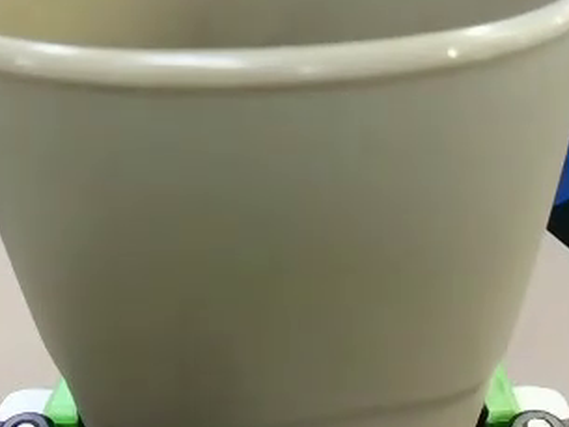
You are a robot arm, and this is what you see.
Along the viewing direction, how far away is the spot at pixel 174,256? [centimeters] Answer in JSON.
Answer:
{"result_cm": 6}
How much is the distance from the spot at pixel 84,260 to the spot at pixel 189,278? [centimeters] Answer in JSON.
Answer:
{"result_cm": 1}
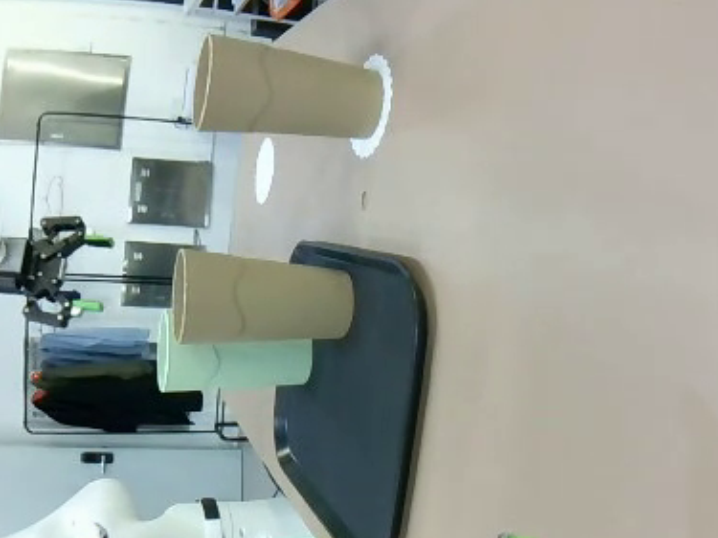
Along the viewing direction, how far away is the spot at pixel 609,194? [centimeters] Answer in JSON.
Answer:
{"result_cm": 34}
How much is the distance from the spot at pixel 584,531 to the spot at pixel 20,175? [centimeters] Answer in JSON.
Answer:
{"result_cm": 419}
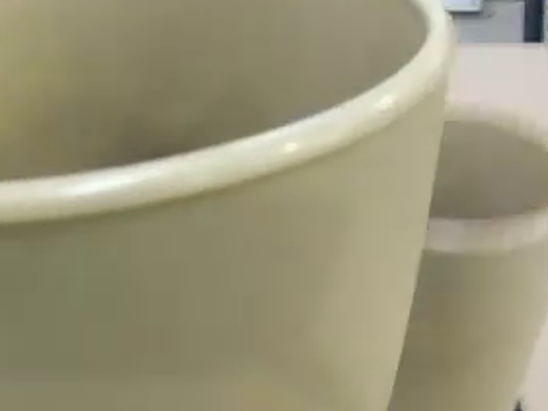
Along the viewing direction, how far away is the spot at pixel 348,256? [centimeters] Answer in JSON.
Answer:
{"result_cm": 6}
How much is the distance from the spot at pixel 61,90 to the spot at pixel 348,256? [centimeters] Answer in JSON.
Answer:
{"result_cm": 7}
